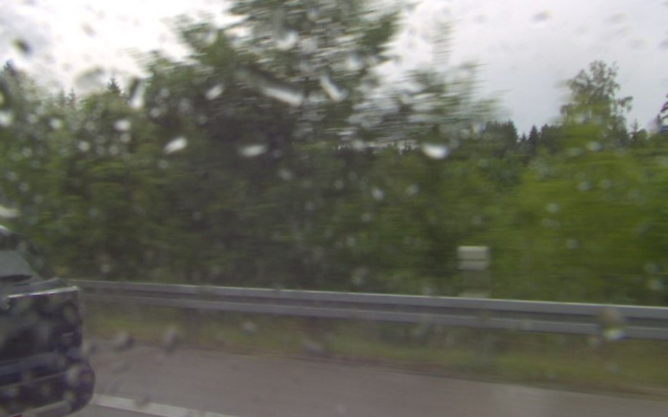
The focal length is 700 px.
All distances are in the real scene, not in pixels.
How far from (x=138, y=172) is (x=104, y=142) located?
1333mm

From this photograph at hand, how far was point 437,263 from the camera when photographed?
12.1m

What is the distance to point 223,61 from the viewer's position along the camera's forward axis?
11213 mm

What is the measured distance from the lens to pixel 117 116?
15.2 m

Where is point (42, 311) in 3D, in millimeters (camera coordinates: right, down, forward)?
(-1161, 396, 2674)

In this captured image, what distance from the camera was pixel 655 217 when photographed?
391 inches

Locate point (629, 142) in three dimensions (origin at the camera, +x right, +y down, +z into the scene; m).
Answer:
(4.36, -0.94, 11.03)

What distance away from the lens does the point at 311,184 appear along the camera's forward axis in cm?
1131

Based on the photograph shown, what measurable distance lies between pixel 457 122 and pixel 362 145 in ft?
5.10

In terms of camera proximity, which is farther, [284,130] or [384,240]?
[284,130]

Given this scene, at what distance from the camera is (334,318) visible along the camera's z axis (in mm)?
8531

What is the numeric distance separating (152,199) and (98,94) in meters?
3.04

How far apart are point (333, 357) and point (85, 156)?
28.4 ft

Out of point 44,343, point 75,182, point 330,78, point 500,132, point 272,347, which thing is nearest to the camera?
point 44,343

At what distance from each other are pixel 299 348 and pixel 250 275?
11.9 ft

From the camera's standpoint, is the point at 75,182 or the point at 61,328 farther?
the point at 75,182

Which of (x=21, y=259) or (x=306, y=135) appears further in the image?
(x=306, y=135)

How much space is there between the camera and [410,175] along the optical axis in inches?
474

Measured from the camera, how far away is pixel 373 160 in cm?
1244

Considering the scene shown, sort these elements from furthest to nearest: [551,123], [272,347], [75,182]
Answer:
[75,182] → [551,123] → [272,347]

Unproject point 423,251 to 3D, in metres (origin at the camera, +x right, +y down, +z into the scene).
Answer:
(1.49, 0.70, 12.18)

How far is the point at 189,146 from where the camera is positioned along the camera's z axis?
38.7 feet

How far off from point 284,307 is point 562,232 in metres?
4.80
